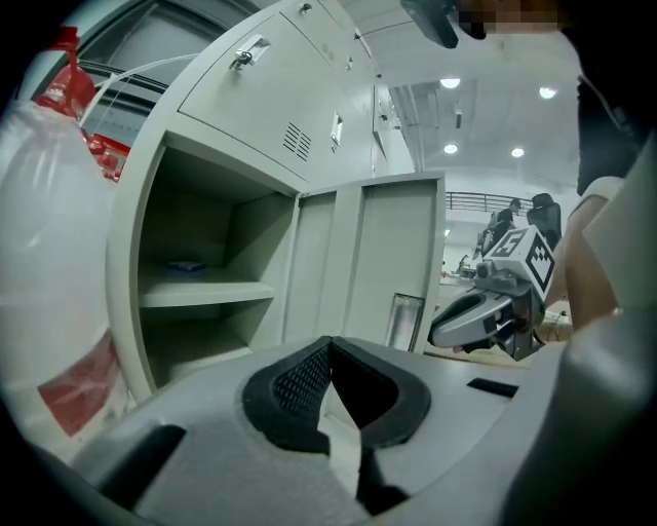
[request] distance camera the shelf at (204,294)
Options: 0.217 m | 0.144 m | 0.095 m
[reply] 0.217 m
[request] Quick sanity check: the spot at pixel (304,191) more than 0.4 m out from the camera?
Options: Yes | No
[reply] No
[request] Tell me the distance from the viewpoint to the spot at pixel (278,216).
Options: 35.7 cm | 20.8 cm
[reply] 35.7 cm
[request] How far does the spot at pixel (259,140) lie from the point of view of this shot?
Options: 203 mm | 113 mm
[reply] 203 mm
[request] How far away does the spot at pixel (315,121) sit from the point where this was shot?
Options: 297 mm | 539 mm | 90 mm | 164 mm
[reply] 297 mm
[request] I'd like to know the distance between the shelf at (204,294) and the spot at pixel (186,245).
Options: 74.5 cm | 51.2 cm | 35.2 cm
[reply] 35.2 cm
